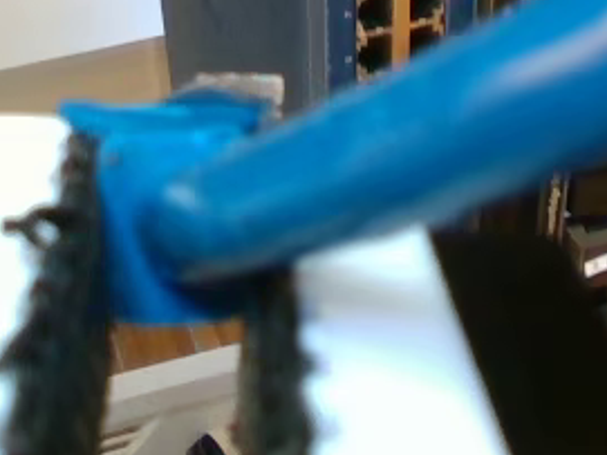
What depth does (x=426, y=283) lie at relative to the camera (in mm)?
89

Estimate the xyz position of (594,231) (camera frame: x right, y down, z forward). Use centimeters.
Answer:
(9.8, 0.1, 46.9)

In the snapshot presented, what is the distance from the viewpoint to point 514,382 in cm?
7.9

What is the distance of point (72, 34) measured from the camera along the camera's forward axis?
3.886 metres

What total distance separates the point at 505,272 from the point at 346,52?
313 mm

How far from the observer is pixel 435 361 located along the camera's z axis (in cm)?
8.1

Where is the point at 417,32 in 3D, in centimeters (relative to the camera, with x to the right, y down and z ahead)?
(3.3, -5.7, 40.2)

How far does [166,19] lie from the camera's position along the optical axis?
62.2 centimetres

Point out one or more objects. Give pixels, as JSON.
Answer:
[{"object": "cable", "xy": [554, 70]}]

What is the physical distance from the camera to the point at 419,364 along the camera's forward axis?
0.265 feet

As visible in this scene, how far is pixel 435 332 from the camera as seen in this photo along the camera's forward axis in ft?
0.275

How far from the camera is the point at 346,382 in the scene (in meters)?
0.079
